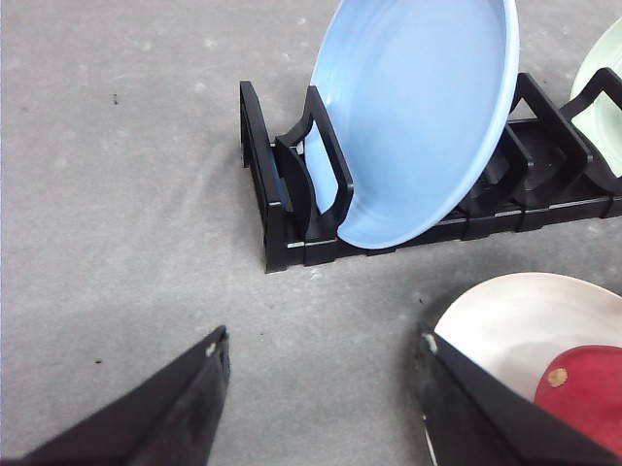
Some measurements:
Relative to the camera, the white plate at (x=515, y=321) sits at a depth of three hundred twenty millimetres.
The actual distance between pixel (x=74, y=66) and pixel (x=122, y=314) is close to two hundred eighty-two millimetres.
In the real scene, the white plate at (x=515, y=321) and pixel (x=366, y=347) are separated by one hundred eleven millimetres, point to point.
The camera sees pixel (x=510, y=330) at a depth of three hundred seventeen millimetres.
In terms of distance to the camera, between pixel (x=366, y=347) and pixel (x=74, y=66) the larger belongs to pixel (x=74, y=66).
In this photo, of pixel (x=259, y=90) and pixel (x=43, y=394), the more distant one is pixel (x=259, y=90).
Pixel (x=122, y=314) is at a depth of two hundred ninety-six millimetres.
